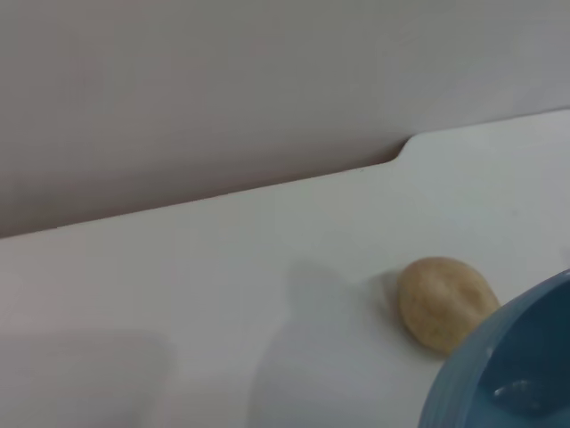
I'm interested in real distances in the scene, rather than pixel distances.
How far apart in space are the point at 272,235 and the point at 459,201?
0.582 feet

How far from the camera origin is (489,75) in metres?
0.457

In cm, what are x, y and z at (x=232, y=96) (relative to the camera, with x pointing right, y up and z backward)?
(-2.9, 7.3, -33.0)

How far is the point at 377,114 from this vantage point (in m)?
0.424

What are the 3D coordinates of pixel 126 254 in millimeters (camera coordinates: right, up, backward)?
(-88, -22, -314)

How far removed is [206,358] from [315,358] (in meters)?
0.064

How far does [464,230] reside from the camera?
0.427 metres

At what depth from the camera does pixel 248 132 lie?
36.6cm

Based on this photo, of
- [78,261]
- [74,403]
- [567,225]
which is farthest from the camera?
[567,225]

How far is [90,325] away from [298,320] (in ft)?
0.384

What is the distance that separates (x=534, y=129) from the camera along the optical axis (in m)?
0.562

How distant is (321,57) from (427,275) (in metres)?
0.151

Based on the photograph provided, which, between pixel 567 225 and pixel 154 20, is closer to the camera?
pixel 154 20

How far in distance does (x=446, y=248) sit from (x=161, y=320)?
0.222 meters

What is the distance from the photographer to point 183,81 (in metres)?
0.302

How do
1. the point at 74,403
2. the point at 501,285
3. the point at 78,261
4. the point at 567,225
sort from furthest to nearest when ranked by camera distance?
the point at 567,225, the point at 501,285, the point at 78,261, the point at 74,403

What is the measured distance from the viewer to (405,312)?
0.340m

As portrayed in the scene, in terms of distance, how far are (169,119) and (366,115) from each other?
165 mm

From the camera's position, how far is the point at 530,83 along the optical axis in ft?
1.661

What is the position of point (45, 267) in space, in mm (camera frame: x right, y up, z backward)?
(-125, -28, -293)

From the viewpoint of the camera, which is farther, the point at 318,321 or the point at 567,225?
the point at 567,225

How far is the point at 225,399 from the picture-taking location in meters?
0.280

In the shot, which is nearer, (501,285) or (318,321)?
(318,321)
